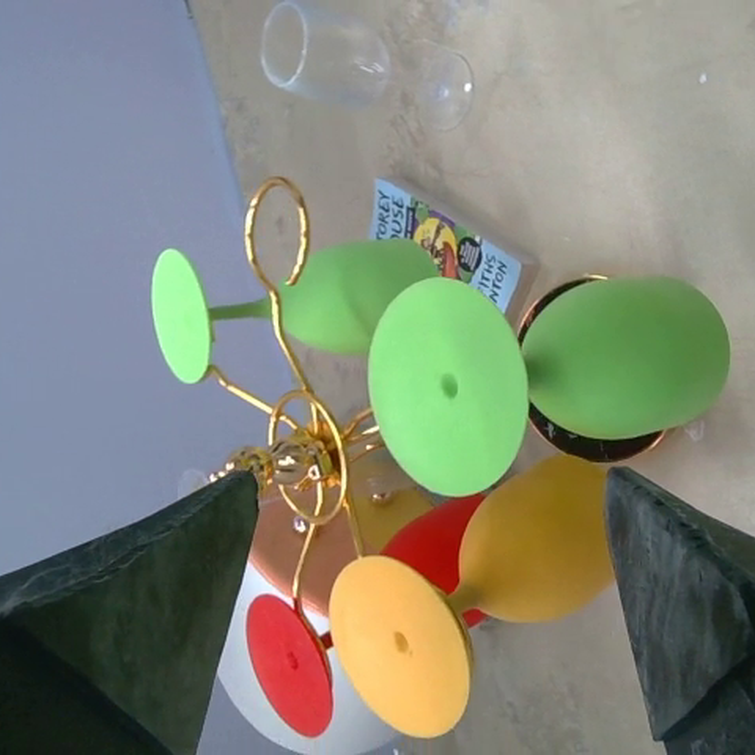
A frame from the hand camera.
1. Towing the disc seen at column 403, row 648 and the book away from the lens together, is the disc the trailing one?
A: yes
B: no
A: yes
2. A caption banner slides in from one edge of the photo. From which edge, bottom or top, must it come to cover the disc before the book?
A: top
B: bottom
B: bottom
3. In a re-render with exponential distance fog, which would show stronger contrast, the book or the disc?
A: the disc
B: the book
A: the disc
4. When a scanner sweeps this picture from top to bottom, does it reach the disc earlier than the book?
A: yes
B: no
B: no
